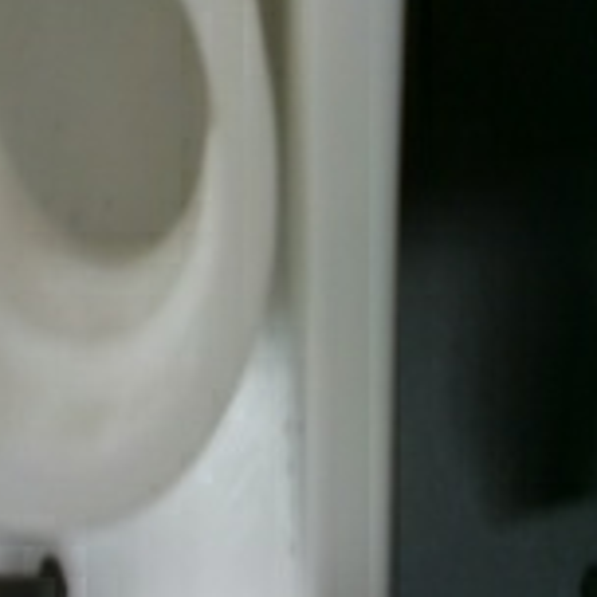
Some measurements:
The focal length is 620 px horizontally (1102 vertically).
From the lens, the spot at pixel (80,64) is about 3 inches away.
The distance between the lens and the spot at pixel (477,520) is 4 inches.
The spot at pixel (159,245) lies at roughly 3 inches from the camera.
